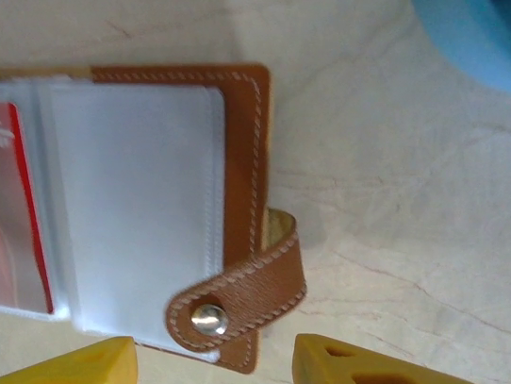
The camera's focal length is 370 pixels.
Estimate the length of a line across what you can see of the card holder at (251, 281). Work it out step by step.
Actual span ≈ 9.8 cm
Edge pixels: (105, 67), (110, 333)
Apparent span = √((110 − 105)² + (333 − 67)²) = 266 px
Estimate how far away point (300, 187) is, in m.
0.117
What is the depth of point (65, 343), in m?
0.174
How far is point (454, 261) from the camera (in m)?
0.112
